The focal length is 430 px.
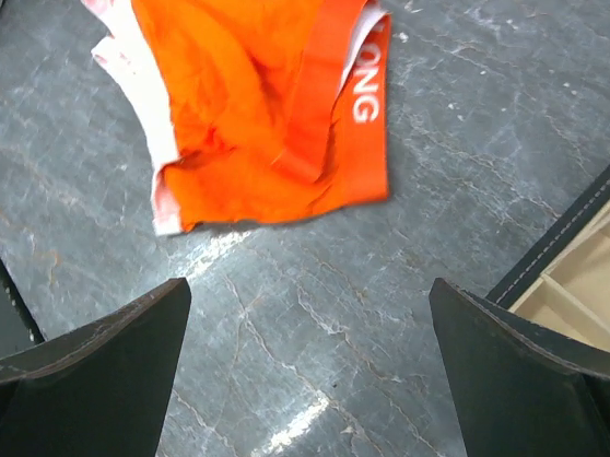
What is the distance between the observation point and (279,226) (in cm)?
30.5

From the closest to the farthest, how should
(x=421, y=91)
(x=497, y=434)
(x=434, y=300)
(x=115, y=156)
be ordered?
(x=497, y=434)
(x=434, y=300)
(x=421, y=91)
(x=115, y=156)

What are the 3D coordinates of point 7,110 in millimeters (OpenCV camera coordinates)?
(-252, -99, 365)

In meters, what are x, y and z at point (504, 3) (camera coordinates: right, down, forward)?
(0.143, -0.161, 0.303)

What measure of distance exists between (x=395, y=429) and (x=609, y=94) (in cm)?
26.3

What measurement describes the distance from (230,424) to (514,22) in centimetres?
34.4

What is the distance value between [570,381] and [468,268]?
21.8 cm

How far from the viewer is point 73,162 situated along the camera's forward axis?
1.132 ft

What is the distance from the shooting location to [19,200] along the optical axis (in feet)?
1.143

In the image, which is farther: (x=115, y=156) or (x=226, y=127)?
(x=115, y=156)

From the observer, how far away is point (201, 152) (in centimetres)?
31.0

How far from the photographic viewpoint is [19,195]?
0.349 metres

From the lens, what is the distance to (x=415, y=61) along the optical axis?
30.7cm

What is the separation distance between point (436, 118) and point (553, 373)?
9.88 inches

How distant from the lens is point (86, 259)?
32.9 centimetres

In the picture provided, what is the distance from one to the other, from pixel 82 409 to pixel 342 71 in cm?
27.3

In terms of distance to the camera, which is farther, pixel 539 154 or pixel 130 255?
pixel 130 255

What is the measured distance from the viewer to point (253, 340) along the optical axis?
0.295 metres

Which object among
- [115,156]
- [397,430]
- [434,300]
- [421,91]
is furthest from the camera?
[115,156]

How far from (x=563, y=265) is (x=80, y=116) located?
1.227ft

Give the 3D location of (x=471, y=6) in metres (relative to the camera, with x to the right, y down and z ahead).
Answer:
(0.121, -0.161, 0.307)

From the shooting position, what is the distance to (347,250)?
294 mm
